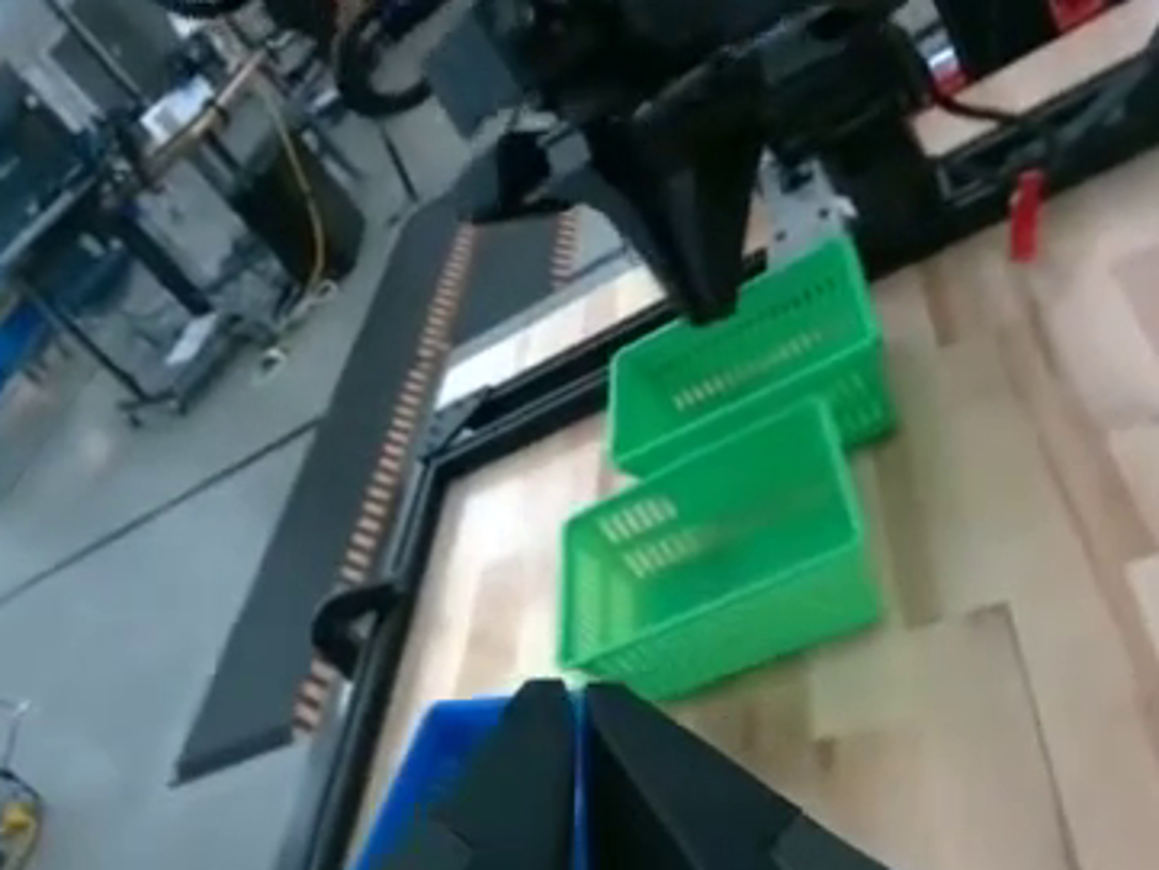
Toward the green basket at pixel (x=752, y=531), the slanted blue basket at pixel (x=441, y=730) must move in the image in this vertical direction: up.
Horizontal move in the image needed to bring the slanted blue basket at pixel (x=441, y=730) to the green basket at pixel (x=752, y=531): right.
